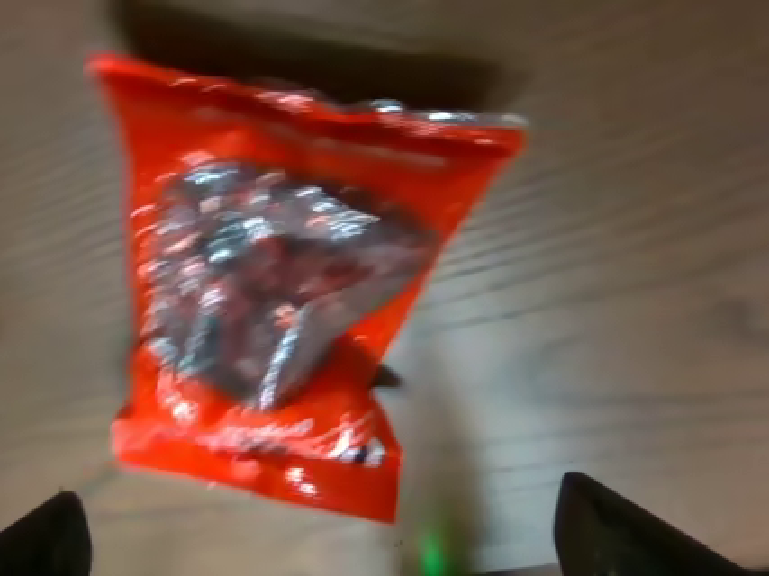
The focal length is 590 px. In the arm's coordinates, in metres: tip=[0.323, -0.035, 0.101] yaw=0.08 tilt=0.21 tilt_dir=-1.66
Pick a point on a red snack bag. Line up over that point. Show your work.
Red snack bag: at (303, 197)
Where the gripper would land: (320, 266)
Offset right in the picture ≈ -0.005 m
Offset up in the picture ≈ 0.019 m
Picture right, in the arm's axes = (cos(yaw), sin(yaw)) = (cos(0.08), sin(0.08)) = (0.997, 0.080)
Picture up, in the arm's axes = (-sin(yaw), cos(yaw)) = (-0.080, 0.997)
Move = offset right · picture right + offset up · picture up = -0.005 · (0.997, 0.080) + 0.019 · (-0.080, 0.997) = (-0.007, 0.019) m
Target = tip + move = (0.323, -0.035) + (-0.007, 0.019) = (0.316, -0.016) m
Distance to move = √((-0.007)² + 0.019²) = 0.02025 m
Lined up to begin with (within 0.02 m)? 0.02025 ≥ 0.02, so no
